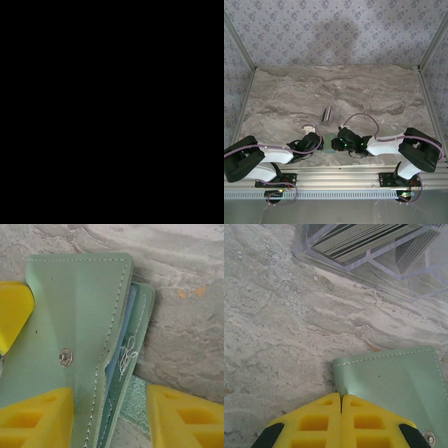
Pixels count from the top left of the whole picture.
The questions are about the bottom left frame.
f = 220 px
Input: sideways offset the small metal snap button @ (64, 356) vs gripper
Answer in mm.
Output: Left by 22 millimetres
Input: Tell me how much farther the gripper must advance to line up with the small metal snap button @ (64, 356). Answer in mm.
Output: 19 millimetres
